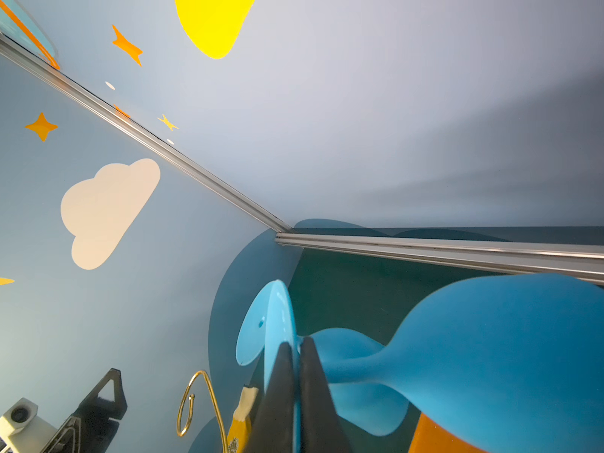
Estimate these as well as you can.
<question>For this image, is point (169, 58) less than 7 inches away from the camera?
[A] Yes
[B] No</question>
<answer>[B]</answer>
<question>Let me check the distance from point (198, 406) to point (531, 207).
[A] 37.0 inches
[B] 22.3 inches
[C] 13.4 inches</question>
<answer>[A]</answer>
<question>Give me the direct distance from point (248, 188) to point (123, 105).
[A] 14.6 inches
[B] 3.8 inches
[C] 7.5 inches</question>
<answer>[A]</answer>
